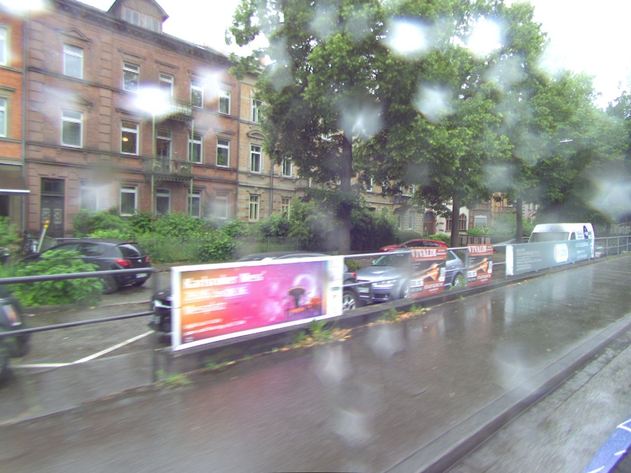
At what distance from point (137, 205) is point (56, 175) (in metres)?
4.45

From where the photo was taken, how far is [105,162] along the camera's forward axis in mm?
22588

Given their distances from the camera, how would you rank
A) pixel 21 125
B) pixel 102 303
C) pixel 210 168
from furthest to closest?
pixel 210 168, pixel 21 125, pixel 102 303

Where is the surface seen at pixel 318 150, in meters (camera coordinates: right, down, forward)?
(0.15, -3.89, 18.46)

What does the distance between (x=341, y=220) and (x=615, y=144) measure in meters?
25.6

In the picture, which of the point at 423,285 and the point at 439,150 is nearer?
the point at 423,285

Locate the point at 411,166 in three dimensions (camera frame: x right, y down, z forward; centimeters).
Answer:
(342, -241, 1396)

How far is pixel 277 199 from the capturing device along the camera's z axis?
102 feet

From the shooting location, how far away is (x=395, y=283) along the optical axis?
9.55 m

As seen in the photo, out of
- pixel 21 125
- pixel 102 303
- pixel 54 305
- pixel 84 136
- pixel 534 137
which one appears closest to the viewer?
pixel 54 305

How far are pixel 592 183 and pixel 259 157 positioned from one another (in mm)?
29647

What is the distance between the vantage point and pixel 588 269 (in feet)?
38.2

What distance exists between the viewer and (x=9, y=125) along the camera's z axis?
774 inches

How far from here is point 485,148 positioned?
15153 mm

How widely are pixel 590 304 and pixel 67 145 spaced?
79.5 ft

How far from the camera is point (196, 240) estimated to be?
19396 mm

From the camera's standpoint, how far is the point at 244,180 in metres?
29.0

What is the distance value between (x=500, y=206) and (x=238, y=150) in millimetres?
45768

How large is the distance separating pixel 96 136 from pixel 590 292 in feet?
78.5

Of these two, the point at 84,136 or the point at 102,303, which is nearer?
the point at 102,303

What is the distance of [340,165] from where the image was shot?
17.9 metres

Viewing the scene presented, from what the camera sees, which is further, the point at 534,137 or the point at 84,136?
the point at 534,137

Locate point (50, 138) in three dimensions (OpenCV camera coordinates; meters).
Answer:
(-14.06, -5.00, 20.76)
